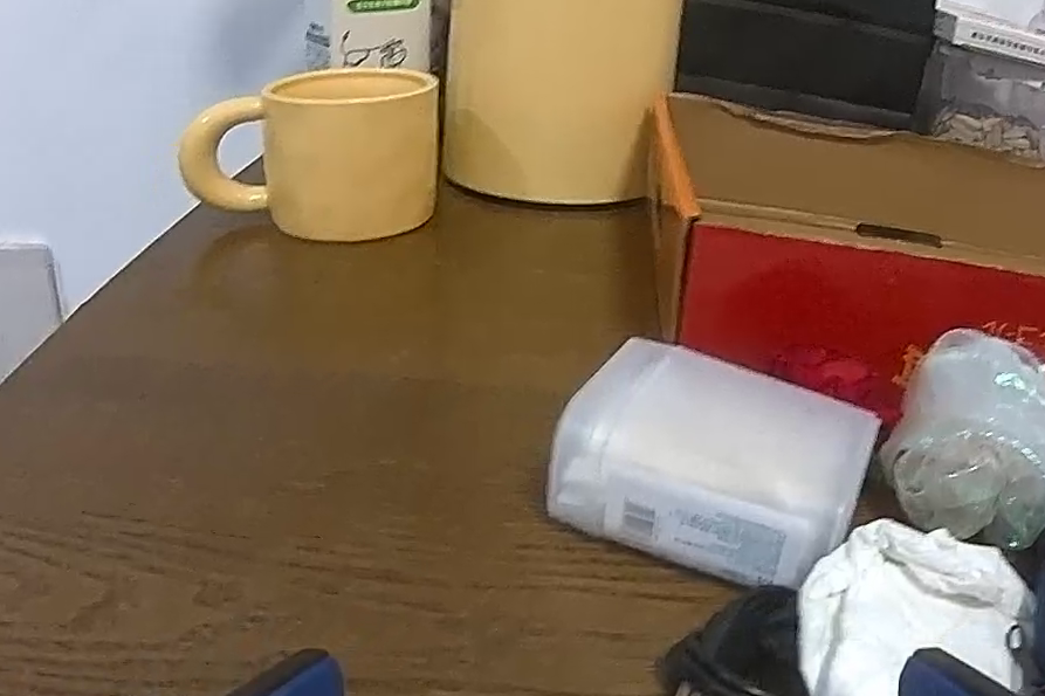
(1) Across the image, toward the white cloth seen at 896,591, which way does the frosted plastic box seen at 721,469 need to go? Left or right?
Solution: right
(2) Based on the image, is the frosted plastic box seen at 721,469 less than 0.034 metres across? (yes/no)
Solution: No.
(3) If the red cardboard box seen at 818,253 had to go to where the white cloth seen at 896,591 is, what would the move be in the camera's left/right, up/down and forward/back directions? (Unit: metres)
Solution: right: 0.001 / down: 0.102 / back: 0.083
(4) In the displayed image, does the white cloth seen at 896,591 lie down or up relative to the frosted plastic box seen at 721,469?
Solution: down
